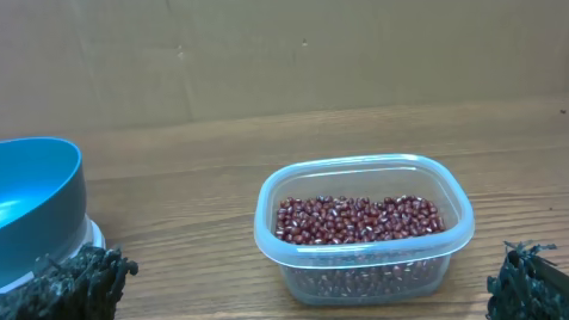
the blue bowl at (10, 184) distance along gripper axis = 9in
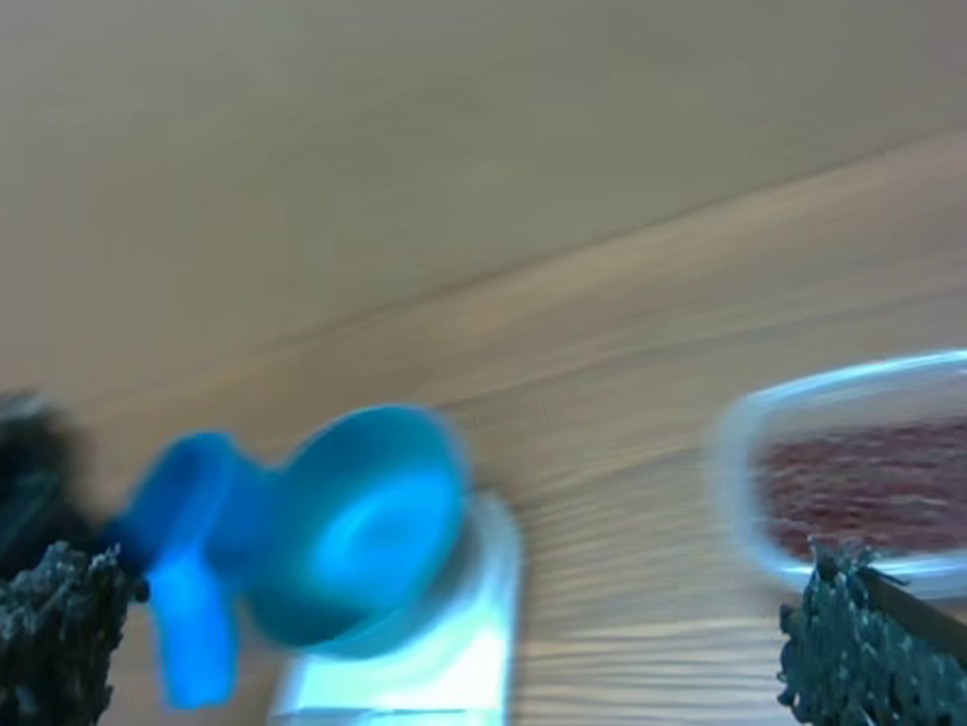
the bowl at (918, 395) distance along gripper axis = 10in
